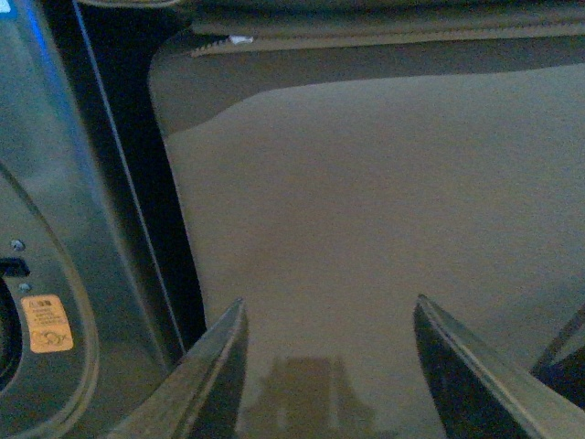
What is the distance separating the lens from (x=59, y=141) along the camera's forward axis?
7.64 inches

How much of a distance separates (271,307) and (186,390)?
20.8 cm

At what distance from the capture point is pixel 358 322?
0.276 metres

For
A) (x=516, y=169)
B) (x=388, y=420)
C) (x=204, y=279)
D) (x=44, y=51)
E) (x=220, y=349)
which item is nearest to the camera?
(x=220, y=349)

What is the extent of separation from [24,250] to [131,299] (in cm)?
7.4

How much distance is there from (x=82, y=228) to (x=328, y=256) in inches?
6.16

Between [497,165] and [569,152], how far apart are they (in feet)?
0.133

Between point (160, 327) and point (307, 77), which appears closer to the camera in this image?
point (307, 77)

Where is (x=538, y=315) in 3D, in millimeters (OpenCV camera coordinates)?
(183, 68, 268)

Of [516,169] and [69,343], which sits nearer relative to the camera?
[516,169]

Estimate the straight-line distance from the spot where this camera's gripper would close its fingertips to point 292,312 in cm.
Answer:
17.9

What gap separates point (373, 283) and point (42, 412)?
0.306 m

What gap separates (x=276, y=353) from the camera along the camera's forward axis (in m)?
0.297

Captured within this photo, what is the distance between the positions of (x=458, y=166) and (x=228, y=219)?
14.5 cm

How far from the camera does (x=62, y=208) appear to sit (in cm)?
21.5

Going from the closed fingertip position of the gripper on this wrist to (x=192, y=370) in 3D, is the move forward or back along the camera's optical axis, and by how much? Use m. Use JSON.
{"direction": "back", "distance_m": 0.029}

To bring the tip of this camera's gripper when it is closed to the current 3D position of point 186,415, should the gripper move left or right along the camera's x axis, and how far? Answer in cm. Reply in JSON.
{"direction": "left", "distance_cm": 2.6}

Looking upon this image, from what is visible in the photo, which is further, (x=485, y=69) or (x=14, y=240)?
(x=14, y=240)

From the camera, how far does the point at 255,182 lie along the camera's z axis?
222mm

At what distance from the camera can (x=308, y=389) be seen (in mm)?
317

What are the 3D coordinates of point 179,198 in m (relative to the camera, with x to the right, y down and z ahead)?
(-0.072, -0.017, 0.233)

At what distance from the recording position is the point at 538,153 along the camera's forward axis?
211mm

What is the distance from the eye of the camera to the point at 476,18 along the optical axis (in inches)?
7.22

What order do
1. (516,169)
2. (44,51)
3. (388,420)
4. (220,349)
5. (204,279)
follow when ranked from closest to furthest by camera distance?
1. (220,349)
2. (44,51)
3. (516,169)
4. (204,279)
5. (388,420)

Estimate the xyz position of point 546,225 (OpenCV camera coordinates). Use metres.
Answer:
(0.164, 0.001, 0.233)

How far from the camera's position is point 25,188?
0.210m

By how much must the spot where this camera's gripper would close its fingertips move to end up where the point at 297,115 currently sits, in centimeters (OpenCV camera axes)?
(-0.5, -8.3, 10.2)
